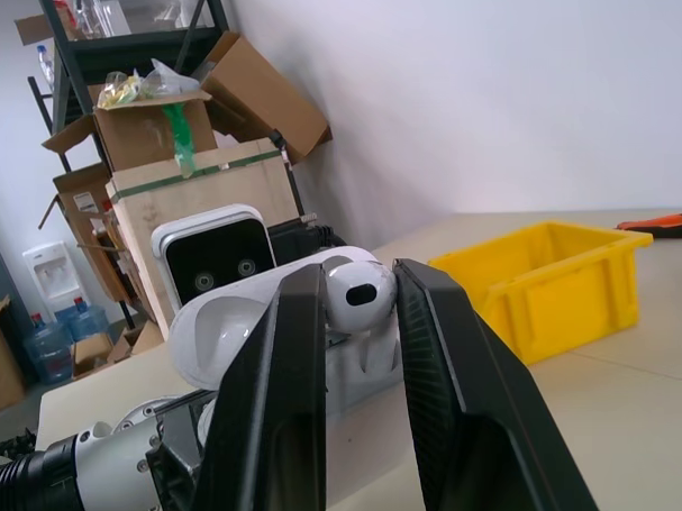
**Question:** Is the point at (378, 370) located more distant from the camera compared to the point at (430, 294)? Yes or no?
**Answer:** Yes.

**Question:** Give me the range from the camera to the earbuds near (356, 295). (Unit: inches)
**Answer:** About 3.7 inches.

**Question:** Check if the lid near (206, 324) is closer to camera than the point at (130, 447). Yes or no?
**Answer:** Yes.

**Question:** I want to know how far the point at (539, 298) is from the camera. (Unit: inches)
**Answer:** About 14.1 inches.

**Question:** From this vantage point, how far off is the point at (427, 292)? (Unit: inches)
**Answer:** About 3.0 inches.

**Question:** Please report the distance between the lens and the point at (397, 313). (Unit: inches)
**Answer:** About 3.8 inches.

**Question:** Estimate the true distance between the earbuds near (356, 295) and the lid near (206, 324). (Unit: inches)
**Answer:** About 1.5 inches.

